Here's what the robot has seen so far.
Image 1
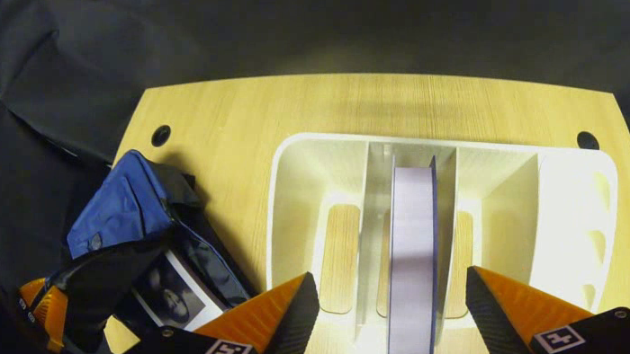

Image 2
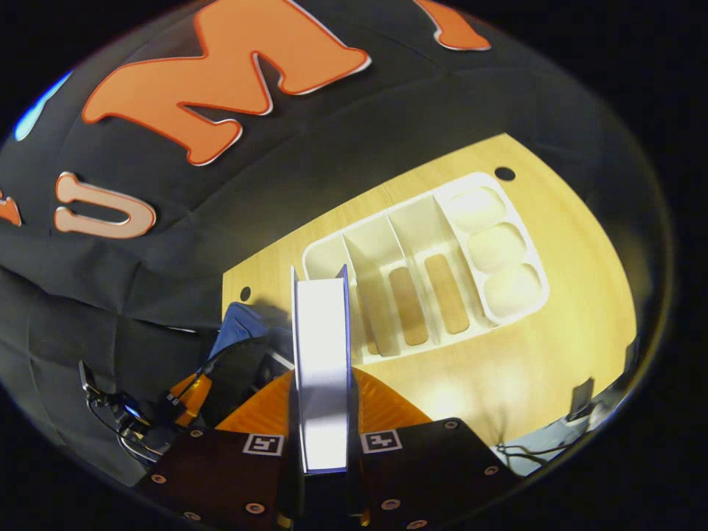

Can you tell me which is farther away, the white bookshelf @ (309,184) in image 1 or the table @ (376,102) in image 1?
table
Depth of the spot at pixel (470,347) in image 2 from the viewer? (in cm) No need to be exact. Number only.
38
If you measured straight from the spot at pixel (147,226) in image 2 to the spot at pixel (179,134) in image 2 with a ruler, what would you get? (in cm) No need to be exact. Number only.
31
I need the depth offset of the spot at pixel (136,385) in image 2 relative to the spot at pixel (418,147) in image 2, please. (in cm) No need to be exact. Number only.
14
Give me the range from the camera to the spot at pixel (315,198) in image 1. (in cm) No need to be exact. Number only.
39
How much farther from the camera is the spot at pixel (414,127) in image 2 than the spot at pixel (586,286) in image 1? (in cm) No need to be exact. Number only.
23
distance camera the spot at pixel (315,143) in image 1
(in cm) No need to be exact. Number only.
26
